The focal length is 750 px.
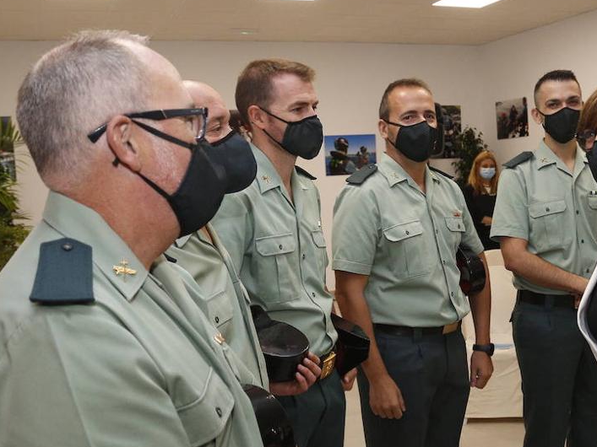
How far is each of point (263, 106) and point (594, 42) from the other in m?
7.11

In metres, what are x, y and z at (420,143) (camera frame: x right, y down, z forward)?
(0.46, -0.30, 2.79)

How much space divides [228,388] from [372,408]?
65.5 inches

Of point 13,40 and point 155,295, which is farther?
point 13,40

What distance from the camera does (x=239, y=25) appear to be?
8.71 metres

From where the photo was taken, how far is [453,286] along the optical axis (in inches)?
109

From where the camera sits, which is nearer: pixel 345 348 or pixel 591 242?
pixel 345 348

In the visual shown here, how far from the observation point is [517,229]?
9.75 feet

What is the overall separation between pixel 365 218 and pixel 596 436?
1392 mm

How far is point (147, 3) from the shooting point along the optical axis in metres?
7.41

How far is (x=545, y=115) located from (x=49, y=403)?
8.75ft

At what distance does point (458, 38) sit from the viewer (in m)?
10.2

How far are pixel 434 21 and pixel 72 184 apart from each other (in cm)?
841

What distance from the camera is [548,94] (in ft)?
10.1

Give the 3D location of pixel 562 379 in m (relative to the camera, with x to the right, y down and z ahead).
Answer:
(1.07, 0.63, 2.90)

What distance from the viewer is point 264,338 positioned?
6.62 ft

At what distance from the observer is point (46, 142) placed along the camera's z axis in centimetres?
103

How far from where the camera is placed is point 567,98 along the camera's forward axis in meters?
3.04

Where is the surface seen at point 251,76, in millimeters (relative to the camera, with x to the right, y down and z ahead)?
(-155, -493, 2579)

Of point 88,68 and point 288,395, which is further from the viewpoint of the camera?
point 288,395

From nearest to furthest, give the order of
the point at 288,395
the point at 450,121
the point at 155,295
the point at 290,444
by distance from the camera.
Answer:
1. the point at 155,295
2. the point at 290,444
3. the point at 288,395
4. the point at 450,121

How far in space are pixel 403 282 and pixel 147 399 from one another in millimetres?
1879

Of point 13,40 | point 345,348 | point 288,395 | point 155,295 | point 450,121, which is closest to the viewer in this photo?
point 155,295
